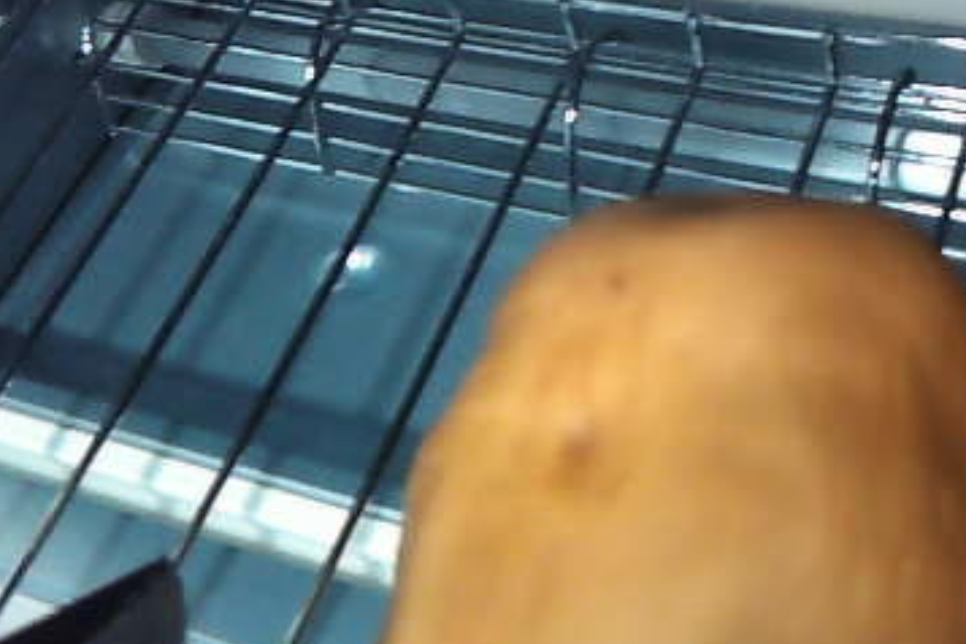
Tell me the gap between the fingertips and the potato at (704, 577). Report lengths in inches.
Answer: 1.8 in.
